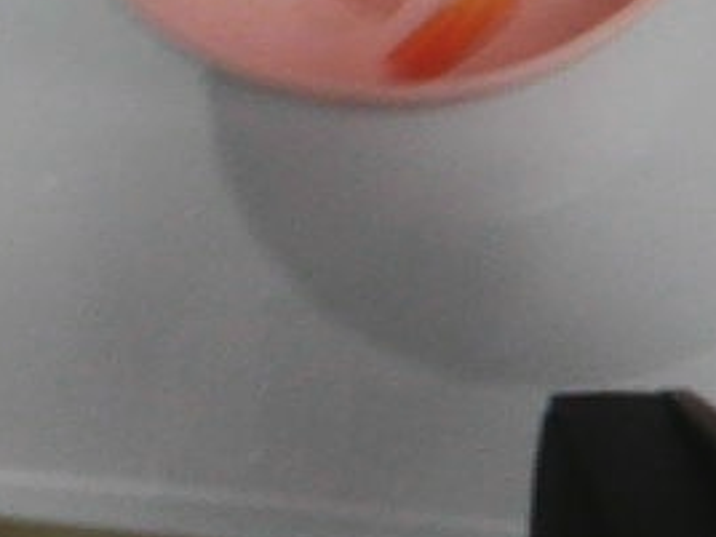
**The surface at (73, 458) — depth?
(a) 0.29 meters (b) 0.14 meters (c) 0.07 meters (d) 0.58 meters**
(a)

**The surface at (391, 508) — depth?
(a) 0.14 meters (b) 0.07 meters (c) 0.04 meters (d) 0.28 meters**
(d)

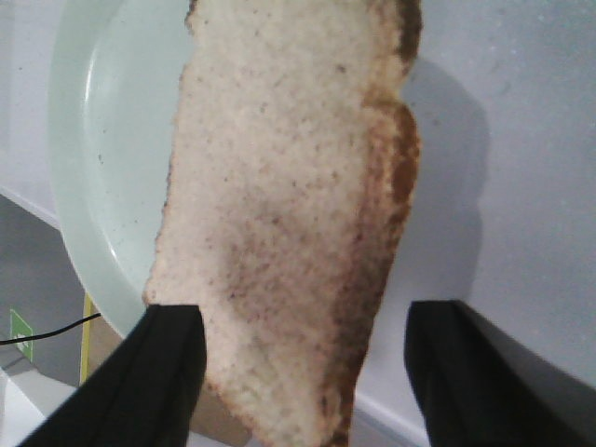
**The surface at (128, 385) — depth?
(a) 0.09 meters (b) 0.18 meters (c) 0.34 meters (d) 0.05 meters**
(a)

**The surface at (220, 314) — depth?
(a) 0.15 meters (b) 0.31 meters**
(a)

